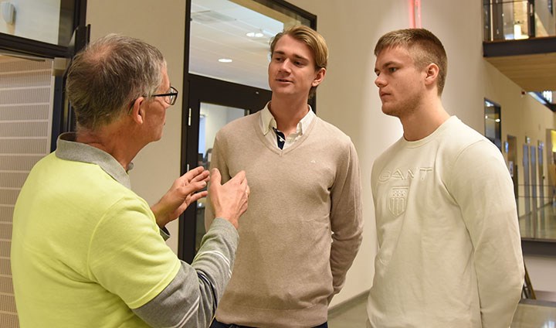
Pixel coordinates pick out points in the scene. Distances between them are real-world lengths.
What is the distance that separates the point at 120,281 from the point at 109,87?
387mm

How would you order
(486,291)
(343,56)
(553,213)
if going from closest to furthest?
1. (486,291)
2. (343,56)
3. (553,213)

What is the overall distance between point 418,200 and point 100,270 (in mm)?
915

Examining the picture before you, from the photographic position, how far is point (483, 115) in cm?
1023

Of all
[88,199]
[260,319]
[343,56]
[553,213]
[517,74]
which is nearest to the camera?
[88,199]

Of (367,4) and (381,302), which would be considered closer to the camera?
(381,302)

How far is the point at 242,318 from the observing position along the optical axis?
160 cm

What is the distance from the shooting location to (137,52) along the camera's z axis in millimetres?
1014

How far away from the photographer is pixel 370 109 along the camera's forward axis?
18.7ft

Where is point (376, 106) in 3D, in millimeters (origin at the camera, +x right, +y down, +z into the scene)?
(1198, -700, 5887)

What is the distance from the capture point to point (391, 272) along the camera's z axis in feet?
4.73

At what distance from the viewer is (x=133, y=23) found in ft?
9.38

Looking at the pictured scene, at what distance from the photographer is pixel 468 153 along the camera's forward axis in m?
1.35

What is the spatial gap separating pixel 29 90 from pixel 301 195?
5.86 feet

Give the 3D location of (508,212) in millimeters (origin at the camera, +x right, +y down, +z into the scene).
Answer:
(620, 130, 1301)

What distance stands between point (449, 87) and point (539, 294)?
3.60 meters

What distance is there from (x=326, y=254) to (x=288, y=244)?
17cm

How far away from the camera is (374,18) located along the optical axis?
5828 millimetres

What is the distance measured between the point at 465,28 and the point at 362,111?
16.1ft

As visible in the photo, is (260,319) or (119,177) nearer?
(119,177)

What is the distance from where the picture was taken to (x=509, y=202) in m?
1.31

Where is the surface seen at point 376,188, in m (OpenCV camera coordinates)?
(0.33, 0.08, 1.61)

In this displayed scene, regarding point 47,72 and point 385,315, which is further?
point 47,72
